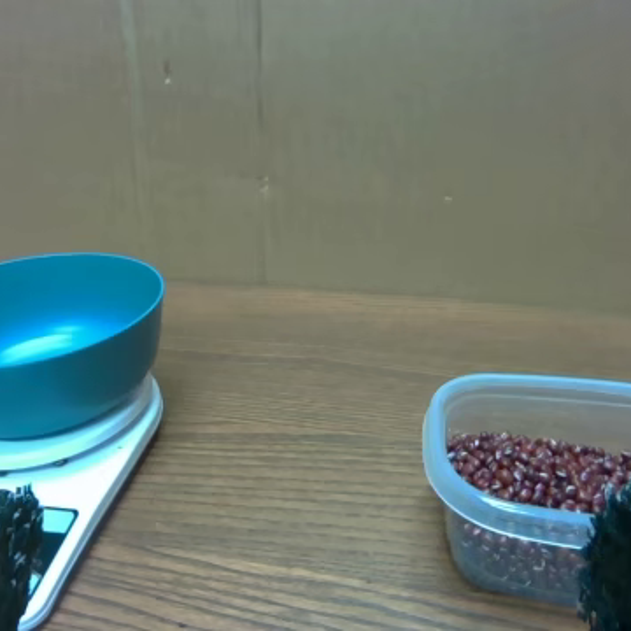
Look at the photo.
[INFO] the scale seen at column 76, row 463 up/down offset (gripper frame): down 6.0 inches
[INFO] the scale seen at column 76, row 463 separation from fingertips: 11.5 inches
